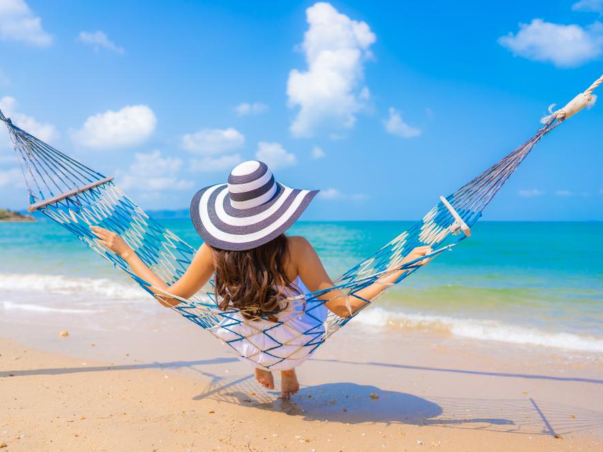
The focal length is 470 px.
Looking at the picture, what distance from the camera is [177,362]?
2896 millimetres

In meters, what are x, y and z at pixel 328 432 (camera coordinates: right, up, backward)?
(0.11, -0.85, -1.95)

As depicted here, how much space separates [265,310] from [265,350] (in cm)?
23

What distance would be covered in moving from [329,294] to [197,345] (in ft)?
5.98

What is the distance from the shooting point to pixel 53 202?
243 centimetres

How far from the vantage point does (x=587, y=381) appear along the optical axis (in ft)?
8.86

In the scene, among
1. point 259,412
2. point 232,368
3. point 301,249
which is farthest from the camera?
point 232,368

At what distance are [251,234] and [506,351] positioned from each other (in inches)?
95.6

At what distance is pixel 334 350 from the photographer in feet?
10.5

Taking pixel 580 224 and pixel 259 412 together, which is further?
pixel 580 224

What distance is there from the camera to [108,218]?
262cm

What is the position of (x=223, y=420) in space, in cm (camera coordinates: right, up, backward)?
(-34, -84, -204)

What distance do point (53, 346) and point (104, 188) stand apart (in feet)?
3.93

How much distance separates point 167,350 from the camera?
3.14 m

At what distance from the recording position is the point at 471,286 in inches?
252

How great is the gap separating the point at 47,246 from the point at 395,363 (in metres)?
14.0

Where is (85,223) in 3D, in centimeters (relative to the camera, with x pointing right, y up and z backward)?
(-105, 1, -230)

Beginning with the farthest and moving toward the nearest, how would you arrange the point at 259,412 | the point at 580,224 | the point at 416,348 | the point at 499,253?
the point at 580,224
the point at 499,253
the point at 416,348
the point at 259,412

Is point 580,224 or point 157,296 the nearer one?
point 157,296

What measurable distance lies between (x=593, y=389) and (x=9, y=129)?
3.35m

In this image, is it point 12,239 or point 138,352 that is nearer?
point 138,352

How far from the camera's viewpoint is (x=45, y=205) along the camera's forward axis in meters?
2.37

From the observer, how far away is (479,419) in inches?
84.3
